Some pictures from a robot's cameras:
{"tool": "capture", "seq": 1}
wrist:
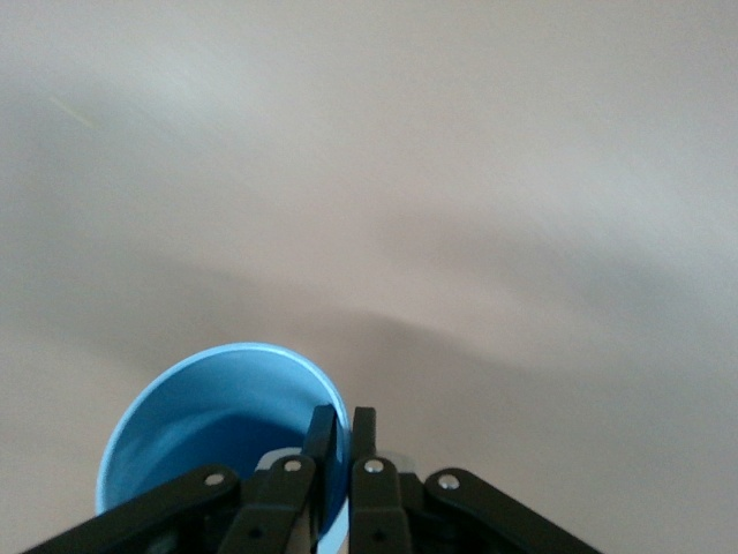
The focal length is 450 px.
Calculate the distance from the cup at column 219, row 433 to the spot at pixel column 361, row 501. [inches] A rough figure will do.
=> The distance is about 4 in.
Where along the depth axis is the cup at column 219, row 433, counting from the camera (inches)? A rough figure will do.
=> It's 7 in away.
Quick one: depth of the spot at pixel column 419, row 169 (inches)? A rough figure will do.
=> Approximately 9 in.
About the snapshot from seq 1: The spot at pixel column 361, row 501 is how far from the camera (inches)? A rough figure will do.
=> Depth: 4 in.
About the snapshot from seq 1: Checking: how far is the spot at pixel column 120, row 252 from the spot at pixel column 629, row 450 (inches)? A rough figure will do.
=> Somewhere around 13 in.
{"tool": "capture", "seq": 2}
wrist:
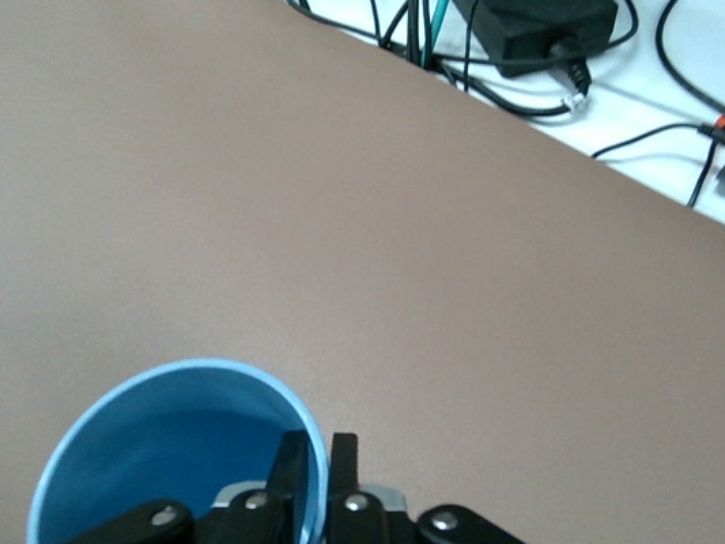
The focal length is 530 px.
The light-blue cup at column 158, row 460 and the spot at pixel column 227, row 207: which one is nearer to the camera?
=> The nearer one is the light-blue cup at column 158, row 460.
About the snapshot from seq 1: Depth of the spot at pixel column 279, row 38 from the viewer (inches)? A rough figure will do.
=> 9 in from the camera.
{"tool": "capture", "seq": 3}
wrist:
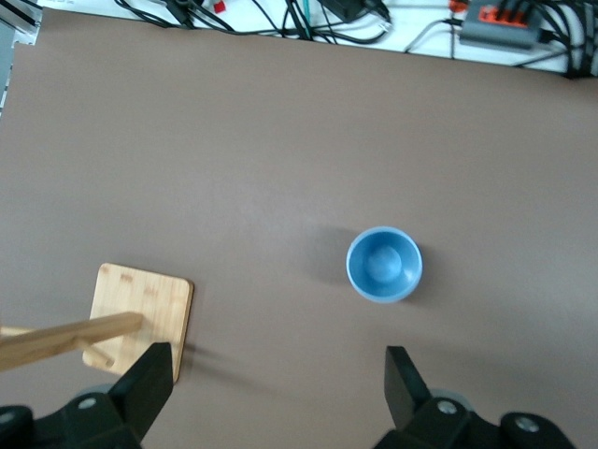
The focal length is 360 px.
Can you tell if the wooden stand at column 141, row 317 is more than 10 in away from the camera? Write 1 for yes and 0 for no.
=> 1
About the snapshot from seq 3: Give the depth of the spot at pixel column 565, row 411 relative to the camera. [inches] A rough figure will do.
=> Looks like 17 in.
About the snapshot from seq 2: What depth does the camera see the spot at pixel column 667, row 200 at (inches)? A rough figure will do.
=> The camera is 12 in from the spot at pixel column 667, row 200.
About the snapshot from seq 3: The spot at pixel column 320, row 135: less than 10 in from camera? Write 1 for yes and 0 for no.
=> 0
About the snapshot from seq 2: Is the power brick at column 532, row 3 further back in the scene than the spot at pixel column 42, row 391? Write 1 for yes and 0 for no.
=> 1
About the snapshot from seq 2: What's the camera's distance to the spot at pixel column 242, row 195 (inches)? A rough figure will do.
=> Roughly 14 in from the viewpoint.
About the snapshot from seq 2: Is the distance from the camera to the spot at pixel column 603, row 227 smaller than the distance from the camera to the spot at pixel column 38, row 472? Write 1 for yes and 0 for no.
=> 0
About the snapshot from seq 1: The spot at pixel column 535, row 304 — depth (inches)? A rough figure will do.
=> Close to 10 in.
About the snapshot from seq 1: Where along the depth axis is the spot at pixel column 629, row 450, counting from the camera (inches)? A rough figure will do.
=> Estimated at 11 in.
